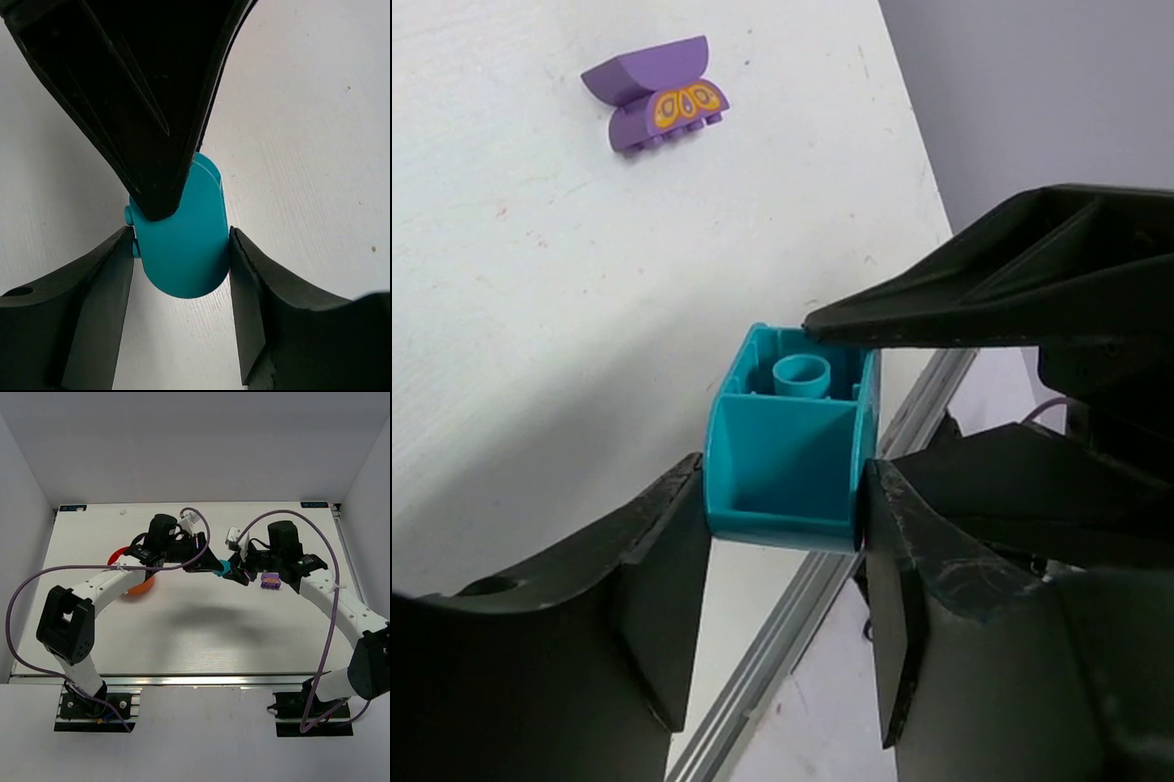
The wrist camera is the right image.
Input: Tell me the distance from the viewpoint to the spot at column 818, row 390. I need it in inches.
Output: 5.7 inches.
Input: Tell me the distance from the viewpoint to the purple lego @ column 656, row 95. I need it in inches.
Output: 12.7 inches.
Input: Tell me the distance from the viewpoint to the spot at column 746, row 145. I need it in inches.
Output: 16.3 inches.
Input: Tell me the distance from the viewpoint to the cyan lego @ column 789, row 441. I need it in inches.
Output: 5.2 inches.
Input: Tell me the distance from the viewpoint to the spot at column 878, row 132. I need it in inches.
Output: 20.9 inches.
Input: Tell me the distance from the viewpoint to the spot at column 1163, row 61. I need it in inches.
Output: 20.0 inches.
